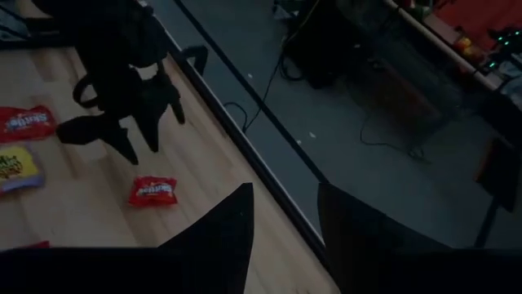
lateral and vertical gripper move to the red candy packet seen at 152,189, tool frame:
left: 8.2 in, down: 7.0 in
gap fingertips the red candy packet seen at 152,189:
16.6 in
